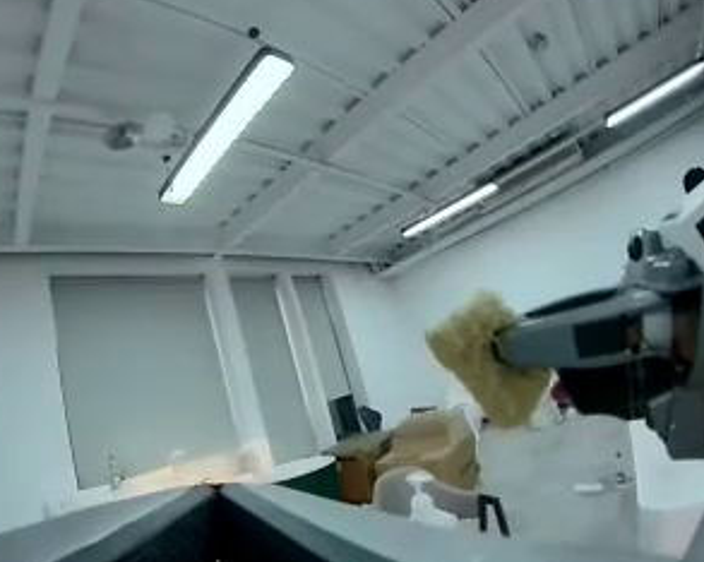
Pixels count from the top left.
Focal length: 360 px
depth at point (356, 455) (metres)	3.16
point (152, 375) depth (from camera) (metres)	2.61
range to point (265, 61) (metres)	1.37
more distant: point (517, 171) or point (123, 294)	point (517, 171)
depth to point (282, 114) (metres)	2.18
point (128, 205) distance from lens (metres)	2.33
